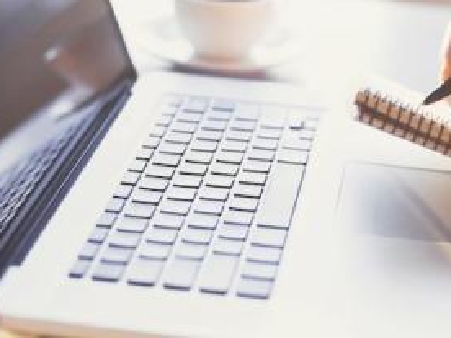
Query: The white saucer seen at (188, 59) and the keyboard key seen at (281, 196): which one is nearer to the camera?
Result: The closer one is the keyboard key.
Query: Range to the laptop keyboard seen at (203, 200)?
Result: Depth: 97.6 cm.
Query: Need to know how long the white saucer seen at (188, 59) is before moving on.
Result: It's 15.4 cm long.
